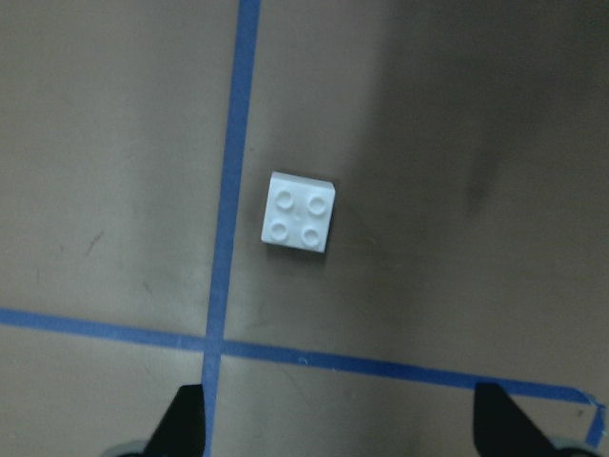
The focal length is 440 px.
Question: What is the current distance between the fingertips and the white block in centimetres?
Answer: 8.9

